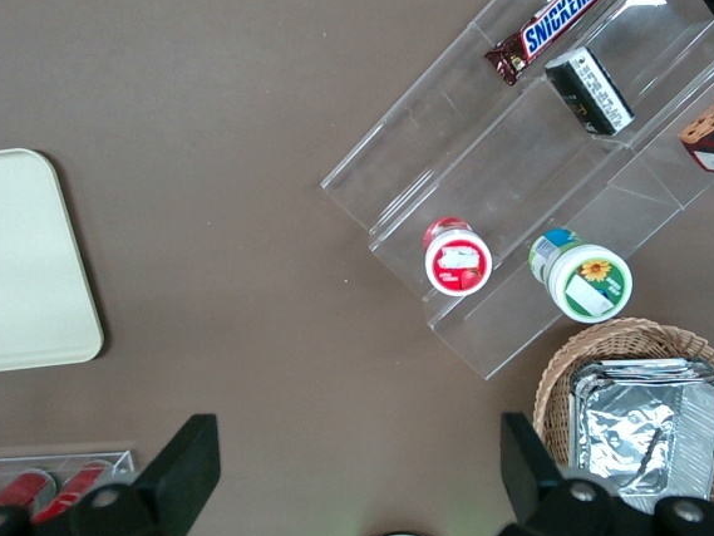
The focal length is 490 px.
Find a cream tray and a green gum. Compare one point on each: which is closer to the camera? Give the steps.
Cream tray: at (35, 264), depth ≈ 58.1 cm
Green gum: at (585, 279), depth ≈ 33.5 cm
Compare the depths: 33.5 < 58.1
Answer: green gum
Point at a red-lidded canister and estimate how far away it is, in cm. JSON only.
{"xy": [458, 259], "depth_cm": 39.6}
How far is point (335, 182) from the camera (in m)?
0.553
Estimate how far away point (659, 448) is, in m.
0.554
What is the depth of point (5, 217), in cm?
56.8
